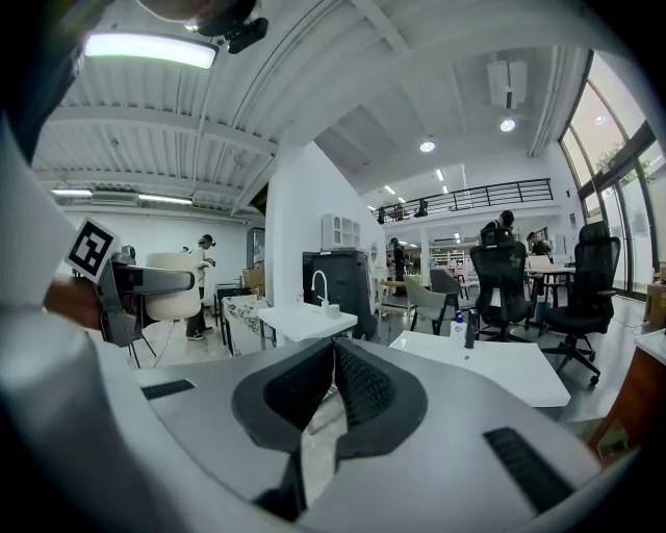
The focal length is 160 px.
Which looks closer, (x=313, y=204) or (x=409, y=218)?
(x=313, y=204)

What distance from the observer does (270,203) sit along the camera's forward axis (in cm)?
220.8

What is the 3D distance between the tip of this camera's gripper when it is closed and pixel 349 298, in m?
1.451

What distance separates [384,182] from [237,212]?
6049 millimetres

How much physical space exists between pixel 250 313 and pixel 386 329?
1.718 m

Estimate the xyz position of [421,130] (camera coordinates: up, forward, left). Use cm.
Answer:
(469.0, 423.6, -311.6)

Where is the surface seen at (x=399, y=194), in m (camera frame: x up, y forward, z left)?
(3.336, 7.140, -3.176)

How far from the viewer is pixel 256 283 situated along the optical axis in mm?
2260

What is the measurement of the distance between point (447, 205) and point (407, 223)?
1833mm

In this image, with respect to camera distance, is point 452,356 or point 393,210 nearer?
point 452,356

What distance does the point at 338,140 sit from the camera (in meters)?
5.221

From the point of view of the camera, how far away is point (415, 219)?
5.833 m

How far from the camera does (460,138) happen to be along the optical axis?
13.018 ft

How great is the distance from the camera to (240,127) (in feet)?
4.794

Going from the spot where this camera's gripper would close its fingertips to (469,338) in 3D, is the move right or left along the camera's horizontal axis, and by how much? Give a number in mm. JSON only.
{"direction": "right", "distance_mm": 611}

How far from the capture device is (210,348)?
172.6cm

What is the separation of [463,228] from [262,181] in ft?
22.077

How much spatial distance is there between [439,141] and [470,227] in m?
3.537

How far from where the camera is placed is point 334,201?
341.5 centimetres

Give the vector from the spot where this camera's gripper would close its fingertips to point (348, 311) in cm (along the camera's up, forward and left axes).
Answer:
(-44.6, 140.2, -13.6)

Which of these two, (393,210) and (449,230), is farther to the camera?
(393,210)

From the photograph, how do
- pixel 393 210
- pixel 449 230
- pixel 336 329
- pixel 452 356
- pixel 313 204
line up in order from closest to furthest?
1. pixel 452 356
2. pixel 336 329
3. pixel 313 204
4. pixel 449 230
5. pixel 393 210

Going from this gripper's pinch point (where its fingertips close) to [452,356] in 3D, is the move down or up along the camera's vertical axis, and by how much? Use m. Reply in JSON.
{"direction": "down", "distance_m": 0.354}

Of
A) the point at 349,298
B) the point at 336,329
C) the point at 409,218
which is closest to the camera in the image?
the point at 336,329

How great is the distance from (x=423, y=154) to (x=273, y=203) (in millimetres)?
6361

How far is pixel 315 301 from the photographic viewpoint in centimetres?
170.9

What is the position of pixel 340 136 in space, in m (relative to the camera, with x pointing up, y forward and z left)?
(4.751, 5.081, -0.220)
